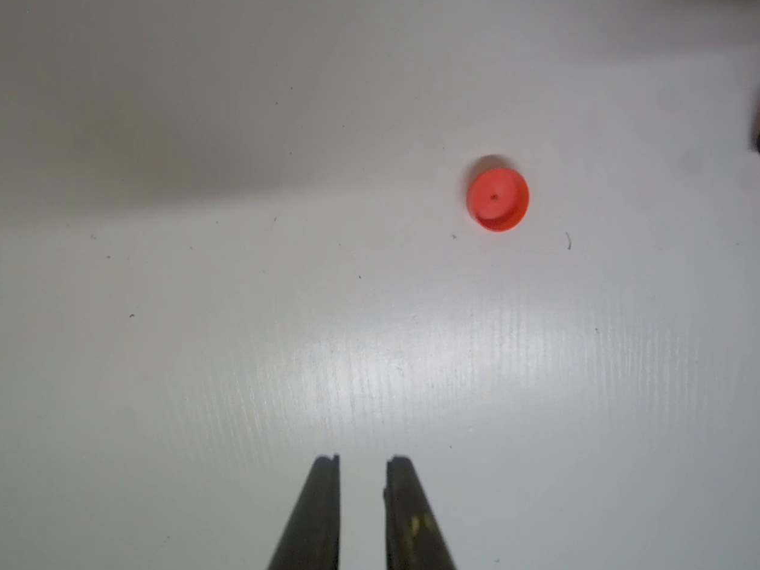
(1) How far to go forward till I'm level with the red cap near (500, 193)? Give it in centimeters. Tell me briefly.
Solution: To be level with the red cap near (500, 193), the gripper must still advance 11.1 cm.
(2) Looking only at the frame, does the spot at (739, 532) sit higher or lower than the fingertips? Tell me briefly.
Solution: The spot at (739, 532) is lower in the frame.
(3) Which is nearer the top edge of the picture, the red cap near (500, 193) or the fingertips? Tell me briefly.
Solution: The red cap near (500, 193) is nearer the top of the picture than the fingertips.
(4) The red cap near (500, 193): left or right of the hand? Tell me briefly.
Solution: With the gripper as reference, the red cap near (500, 193) sits to the right.
